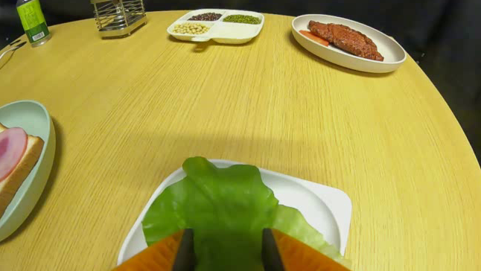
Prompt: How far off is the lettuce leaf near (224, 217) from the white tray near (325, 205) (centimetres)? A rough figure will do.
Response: 8 centimetres

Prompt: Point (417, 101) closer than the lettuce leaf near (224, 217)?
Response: nope

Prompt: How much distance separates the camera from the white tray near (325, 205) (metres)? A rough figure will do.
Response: 0.17 metres

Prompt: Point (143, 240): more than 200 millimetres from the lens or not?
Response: nope

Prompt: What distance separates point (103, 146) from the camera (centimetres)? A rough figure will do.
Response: 22 centimetres

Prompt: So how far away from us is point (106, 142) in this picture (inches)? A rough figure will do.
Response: 9 inches

